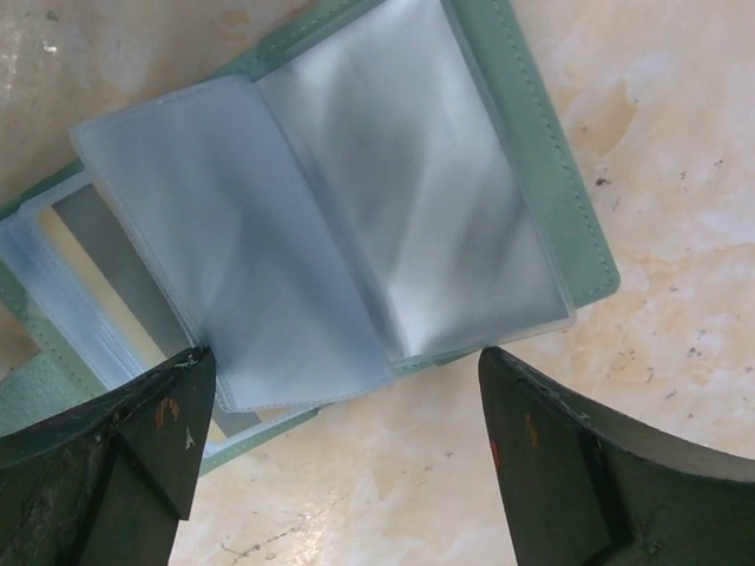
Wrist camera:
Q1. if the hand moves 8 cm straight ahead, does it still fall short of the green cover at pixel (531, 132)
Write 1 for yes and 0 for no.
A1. 0

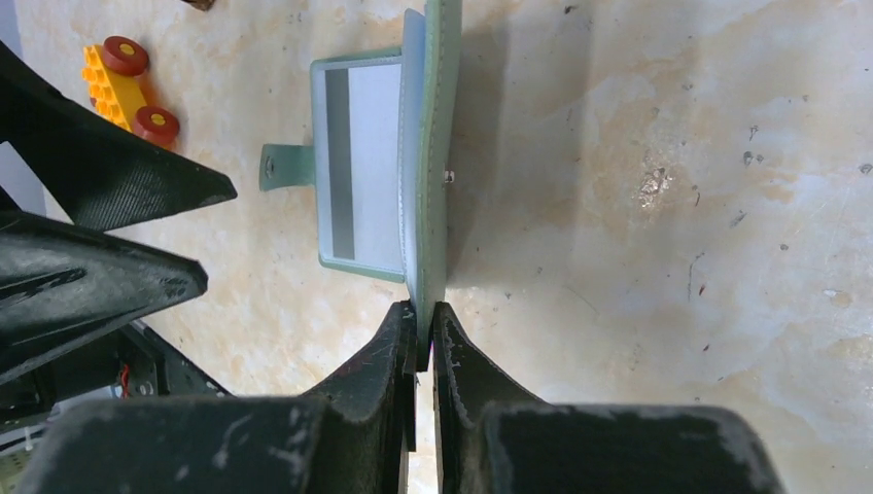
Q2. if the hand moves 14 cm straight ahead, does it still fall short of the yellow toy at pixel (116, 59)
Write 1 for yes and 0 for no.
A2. 1

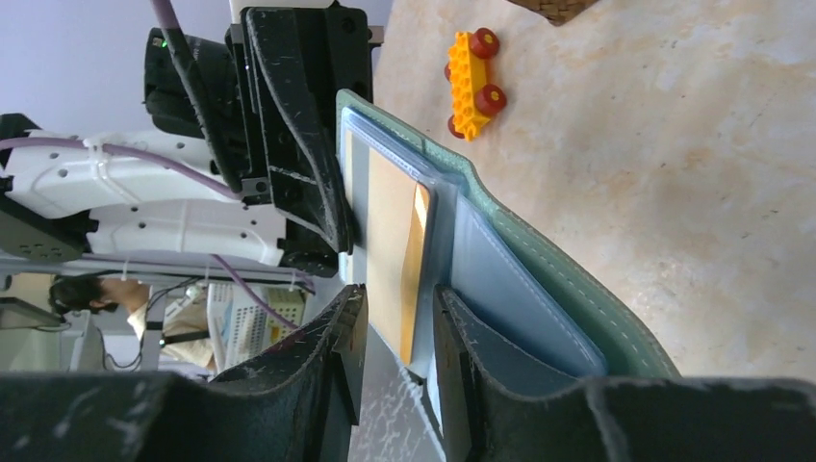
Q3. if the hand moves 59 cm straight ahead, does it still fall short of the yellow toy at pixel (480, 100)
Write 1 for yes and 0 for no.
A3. 0

